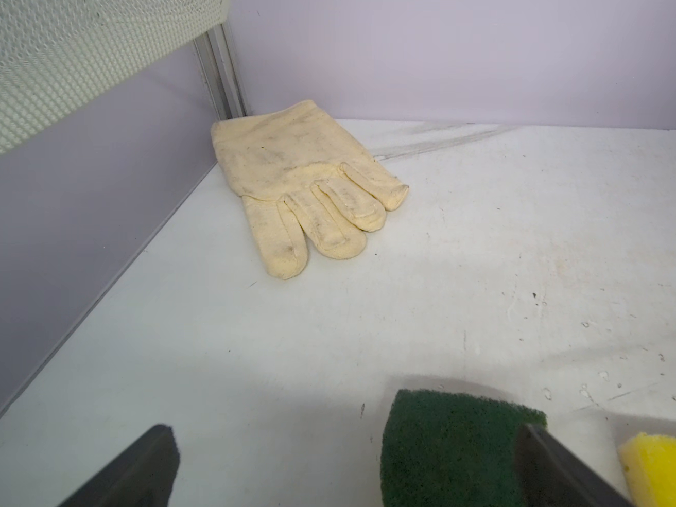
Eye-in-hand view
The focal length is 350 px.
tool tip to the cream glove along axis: 249 mm.
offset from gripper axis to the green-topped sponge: Right by 41 mm, down by 57 mm.
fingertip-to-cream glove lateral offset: Left by 38 mm.
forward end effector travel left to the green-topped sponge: 15 mm.
